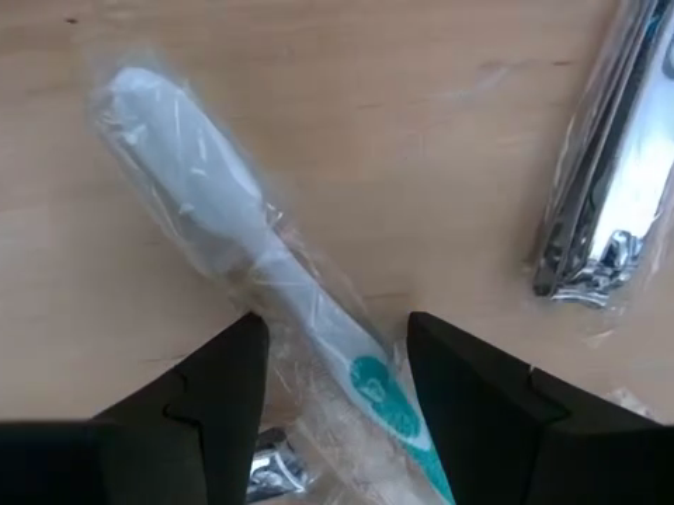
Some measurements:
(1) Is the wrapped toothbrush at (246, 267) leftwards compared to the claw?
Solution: Yes
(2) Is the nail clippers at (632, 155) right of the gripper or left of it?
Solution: Should be right.
